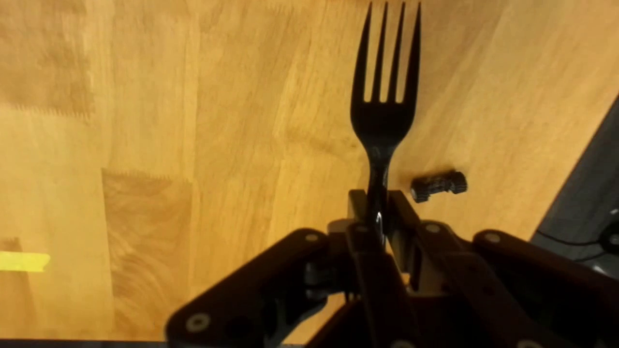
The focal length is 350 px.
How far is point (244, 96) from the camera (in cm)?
28.9
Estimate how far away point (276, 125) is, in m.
0.30
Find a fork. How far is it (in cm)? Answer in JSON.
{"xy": [381, 120], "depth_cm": 15.7}
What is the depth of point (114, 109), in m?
0.28
